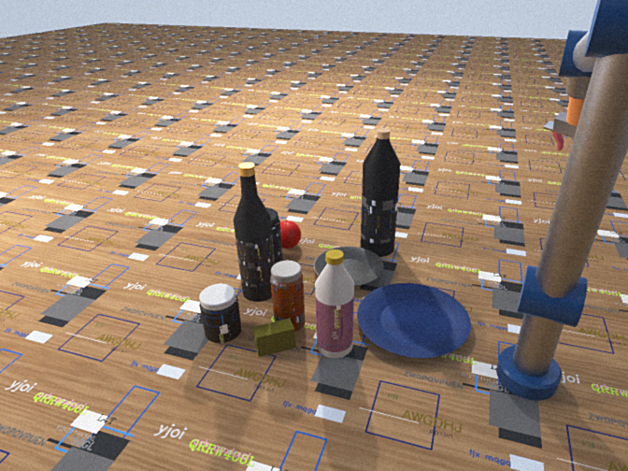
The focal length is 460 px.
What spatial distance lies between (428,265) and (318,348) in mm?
384

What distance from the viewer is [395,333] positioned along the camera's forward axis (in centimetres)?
89.8

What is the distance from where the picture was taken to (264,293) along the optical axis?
1.00m

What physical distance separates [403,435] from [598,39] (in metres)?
0.59

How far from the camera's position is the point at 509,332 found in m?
0.90

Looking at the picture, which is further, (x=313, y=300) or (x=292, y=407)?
(x=313, y=300)

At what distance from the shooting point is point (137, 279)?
3.565ft

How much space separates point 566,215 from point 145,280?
88.6 centimetres

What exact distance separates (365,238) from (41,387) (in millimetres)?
725

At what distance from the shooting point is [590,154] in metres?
0.52

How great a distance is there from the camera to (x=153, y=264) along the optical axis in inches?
44.84

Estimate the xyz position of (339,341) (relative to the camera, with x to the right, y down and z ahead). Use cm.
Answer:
(4.7, 19.3, 83.2)

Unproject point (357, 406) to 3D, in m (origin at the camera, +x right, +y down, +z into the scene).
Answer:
(0.072, 0.283, 0.757)

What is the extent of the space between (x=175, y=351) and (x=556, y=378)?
26.78 inches

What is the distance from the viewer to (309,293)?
102.1 cm

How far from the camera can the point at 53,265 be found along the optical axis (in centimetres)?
114.7

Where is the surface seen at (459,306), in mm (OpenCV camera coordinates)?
(305, 148, 947)

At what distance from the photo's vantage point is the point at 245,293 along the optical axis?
3.303ft

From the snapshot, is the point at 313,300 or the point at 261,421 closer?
the point at 261,421

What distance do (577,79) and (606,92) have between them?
376 mm
